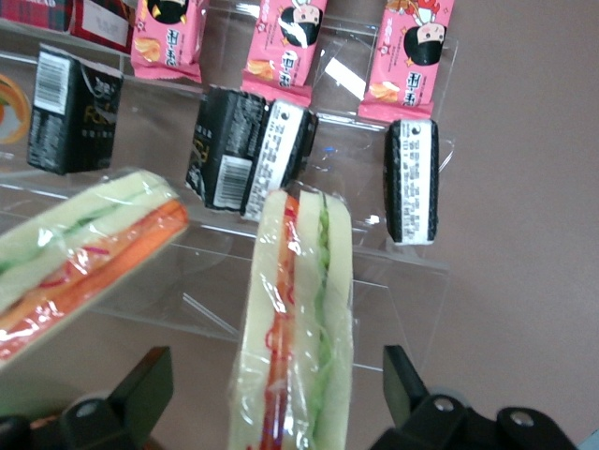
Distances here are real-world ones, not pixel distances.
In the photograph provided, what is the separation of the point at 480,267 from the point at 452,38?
0.722 ft

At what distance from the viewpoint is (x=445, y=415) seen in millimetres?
91

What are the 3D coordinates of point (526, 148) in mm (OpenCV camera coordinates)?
(211, -73, 339)

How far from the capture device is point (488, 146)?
0.341 m

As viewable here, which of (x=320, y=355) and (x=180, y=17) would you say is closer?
(x=320, y=355)

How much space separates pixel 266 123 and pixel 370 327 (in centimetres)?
25.9

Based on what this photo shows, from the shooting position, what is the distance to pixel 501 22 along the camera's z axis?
319mm

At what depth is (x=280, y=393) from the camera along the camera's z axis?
14.8cm

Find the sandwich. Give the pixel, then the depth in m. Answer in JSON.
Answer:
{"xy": [295, 328], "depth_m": 0.164}

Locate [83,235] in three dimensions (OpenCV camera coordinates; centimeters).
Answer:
(-11.1, 0.5, 18.1)

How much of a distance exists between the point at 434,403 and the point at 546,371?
0.380m

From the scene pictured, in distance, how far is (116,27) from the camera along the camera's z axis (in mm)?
291

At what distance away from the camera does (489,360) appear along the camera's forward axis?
38.4 cm

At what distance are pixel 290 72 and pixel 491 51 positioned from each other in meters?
0.190

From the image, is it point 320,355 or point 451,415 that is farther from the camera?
point 320,355

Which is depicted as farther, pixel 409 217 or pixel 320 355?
pixel 409 217

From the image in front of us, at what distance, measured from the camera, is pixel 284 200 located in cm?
20.1

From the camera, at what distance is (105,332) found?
413 millimetres
